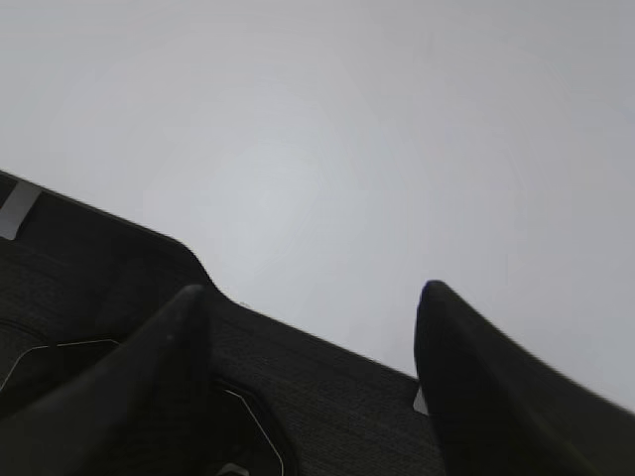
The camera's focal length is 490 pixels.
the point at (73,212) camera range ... 1.08 meters
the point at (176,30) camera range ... 0.38 meters
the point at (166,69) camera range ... 0.37 meters
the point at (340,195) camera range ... 0.33 meters
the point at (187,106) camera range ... 0.36 meters
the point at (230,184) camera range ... 0.34 meters
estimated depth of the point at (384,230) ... 0.32 meters
